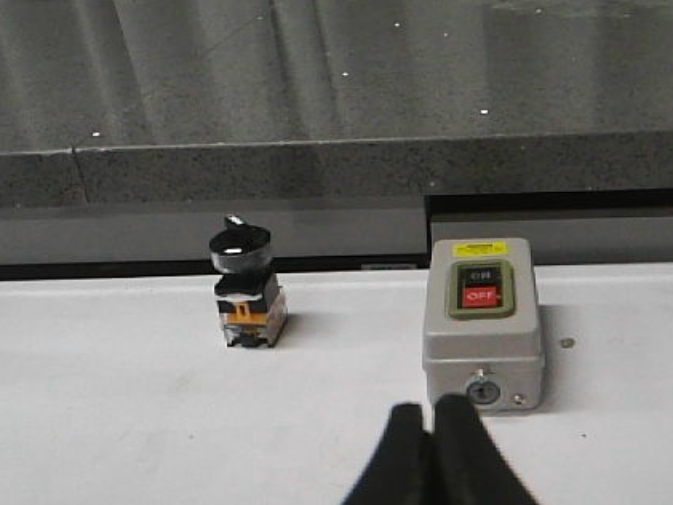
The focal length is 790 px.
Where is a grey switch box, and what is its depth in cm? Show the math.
Location: (483, 328)
Opposite edges: (424, 325), (539, 325)
Size in pixels = 539 − 424 = 115 px
Actual size ≈ 5.6 cm
Depth = focal length × actual size / size in pixels = 790 × 5.6 / 115 = 38.5 cm
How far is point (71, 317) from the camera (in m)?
0.509
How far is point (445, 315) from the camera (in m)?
0.389
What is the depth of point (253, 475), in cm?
37.0
